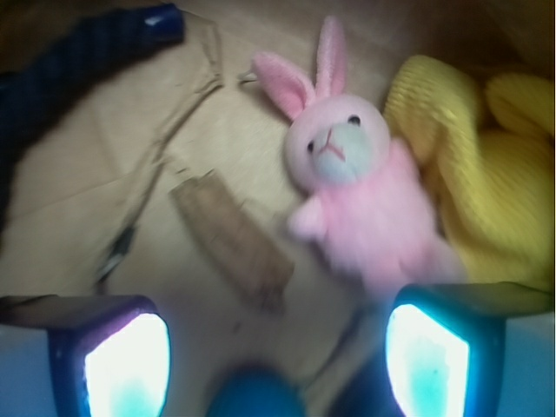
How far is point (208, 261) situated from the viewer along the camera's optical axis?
0.117m

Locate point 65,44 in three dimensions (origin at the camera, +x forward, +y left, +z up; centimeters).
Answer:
(9.5, 7.1, 6.0)

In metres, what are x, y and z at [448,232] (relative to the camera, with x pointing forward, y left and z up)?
(0.089, -0.059, -0.006)

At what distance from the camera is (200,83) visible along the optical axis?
11.4 cm

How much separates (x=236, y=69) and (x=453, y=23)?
0.083m

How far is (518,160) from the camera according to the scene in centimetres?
8.1

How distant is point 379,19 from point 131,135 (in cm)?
11.0

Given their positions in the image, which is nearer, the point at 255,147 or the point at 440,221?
the point at 440,221

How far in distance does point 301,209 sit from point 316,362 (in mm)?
69

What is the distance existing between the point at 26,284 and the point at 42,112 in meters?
0.070

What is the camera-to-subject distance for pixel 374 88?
11.5 cm

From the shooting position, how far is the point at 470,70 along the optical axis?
99 mm

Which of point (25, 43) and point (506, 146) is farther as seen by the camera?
point (25, 43)

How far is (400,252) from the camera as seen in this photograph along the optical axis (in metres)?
0.089

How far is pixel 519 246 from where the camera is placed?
3.07 inches

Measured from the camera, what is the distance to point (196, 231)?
0.378 ft

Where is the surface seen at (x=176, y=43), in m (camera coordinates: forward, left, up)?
(0.113, 0.036, 0.069)

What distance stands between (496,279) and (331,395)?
0.082 metres

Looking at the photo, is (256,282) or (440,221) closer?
(440,221)

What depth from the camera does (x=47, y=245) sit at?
0.112 m

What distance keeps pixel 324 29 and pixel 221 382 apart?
0.148m
